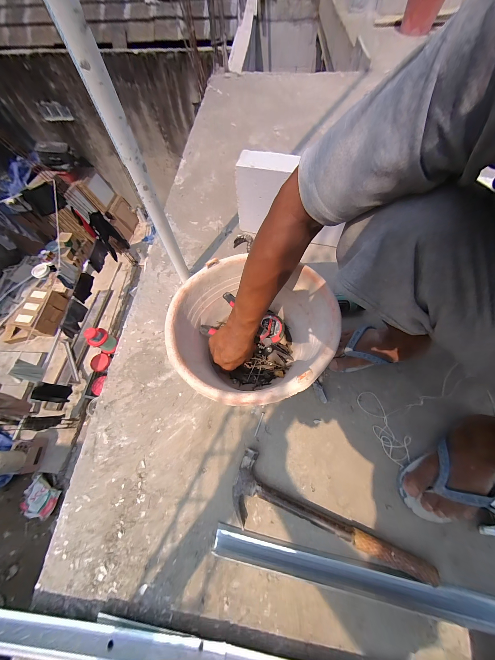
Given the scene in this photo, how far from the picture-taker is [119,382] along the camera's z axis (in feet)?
1.66

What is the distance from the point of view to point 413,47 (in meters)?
1.49

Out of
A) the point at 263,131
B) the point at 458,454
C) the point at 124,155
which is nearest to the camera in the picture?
the point at 124,155

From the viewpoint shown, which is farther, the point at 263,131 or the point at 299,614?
the point at 263,131

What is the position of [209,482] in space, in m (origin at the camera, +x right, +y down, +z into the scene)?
(-0.074, 0.296, 0.416)

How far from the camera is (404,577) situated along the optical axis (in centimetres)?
35.0

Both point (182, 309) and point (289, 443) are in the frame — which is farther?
point (289, 443)

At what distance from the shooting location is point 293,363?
484mm

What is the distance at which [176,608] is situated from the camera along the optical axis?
13.68 inches

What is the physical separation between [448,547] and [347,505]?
0.17 metres

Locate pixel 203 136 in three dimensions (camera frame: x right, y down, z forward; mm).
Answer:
(-202, -895, 994)

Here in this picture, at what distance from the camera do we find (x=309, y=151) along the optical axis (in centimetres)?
22.1

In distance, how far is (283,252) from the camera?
0.895 feet

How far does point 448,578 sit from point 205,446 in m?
0.46

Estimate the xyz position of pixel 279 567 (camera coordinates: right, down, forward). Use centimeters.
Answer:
(5.2, 39.0, 35.3)

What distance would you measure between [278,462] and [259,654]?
0.788ft

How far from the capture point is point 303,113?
1048mm

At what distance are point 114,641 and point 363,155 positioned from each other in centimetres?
67.6

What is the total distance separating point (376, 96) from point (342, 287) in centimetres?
14.9

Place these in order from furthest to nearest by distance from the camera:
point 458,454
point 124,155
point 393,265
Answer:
point 458,454
point 124,155
point 393,265

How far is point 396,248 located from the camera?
0.20m

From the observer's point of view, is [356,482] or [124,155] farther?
[356,482]

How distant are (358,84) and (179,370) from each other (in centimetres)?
177.0
